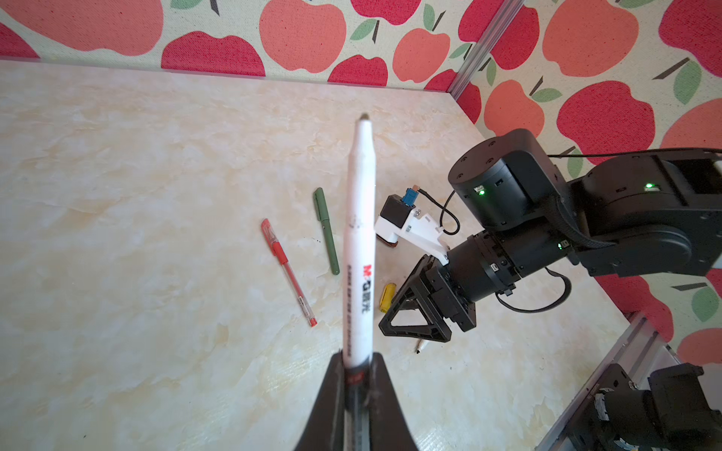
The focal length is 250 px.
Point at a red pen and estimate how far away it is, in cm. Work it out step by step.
Location: (272, 240)
Edge pixels: (262, 220), (313, 326)
Apparent span = √((313 − 262)² + (326 − 220)²) = 118 px
Real span ≈ 15.0 cm
Depth = focal length × real span ÷ apparent span = 250 × 15.0 ÷ 118 = 31.8 cm
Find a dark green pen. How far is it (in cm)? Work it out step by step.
Location: (319, 199)
Edge pixels: (316, 189), (336, 274)
Apparent span = √((336 − 316)² + (274 − 189)²) = 87 px
Real span ≈ 13.2 cm
Depth = focal length × real span ÷ apparent span = 250 × 13.2 ÷ 87 = 37.9 cm
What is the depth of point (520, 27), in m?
0.68
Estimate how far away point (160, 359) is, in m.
0.25
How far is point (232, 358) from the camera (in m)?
0.27
